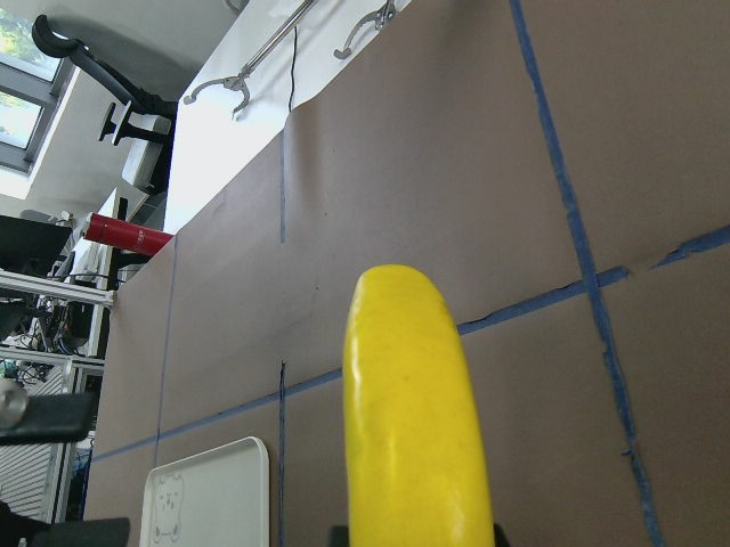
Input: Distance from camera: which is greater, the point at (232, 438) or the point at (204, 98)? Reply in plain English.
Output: Comparing the point at (204, 98) and the point at (232, 438), the more distant object is the point at (204, 98).
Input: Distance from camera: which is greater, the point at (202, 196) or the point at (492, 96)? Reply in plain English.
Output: Comparing the point at (492, 96) and the point at (202, 196), the more distant object is the point at (202, 196).
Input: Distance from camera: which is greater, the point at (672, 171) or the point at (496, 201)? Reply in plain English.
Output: Comparing the point at (496, 201) and the point at (672, 171), the more distant object is the point at (496, 201).
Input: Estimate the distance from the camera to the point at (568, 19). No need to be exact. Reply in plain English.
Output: The picture puts the point at (568, 19) at a depth of 43 centimeters.
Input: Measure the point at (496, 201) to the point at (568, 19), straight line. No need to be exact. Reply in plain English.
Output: The estimated distance from the point at (568, 19) to the point at (496, 201) is 16 centimeters.
